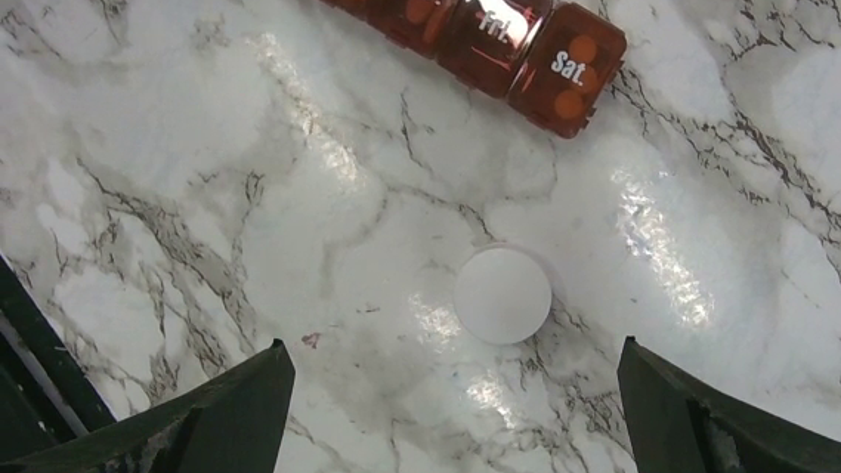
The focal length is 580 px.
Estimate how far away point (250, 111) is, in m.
0.235
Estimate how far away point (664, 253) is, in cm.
22.8
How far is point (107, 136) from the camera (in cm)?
24.4
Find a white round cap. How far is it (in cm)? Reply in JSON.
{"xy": [504, 290], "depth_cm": 22.8}
